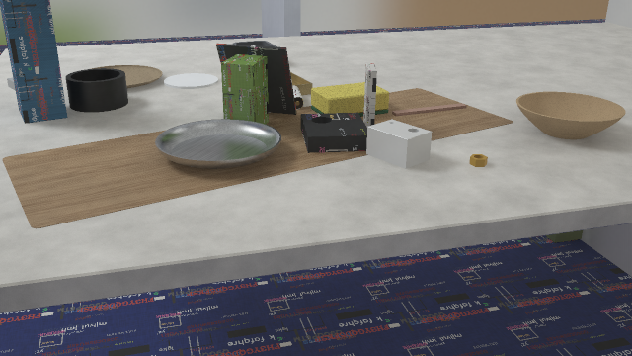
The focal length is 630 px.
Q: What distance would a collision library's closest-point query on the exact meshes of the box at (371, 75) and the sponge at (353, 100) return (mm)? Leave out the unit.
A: 34
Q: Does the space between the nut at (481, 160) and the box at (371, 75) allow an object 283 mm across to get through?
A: No.
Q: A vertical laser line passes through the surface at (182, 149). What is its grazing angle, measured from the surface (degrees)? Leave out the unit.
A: 90
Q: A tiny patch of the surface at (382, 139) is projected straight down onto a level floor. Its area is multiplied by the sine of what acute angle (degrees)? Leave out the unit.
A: 0
